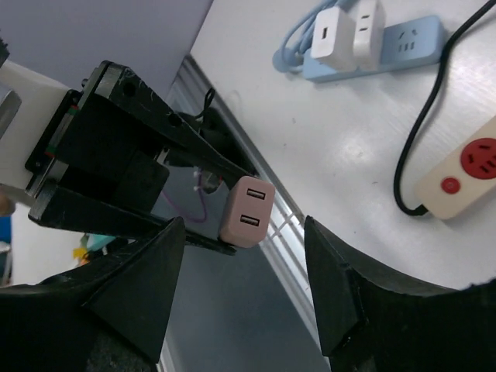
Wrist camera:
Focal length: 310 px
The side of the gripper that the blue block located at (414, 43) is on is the right.
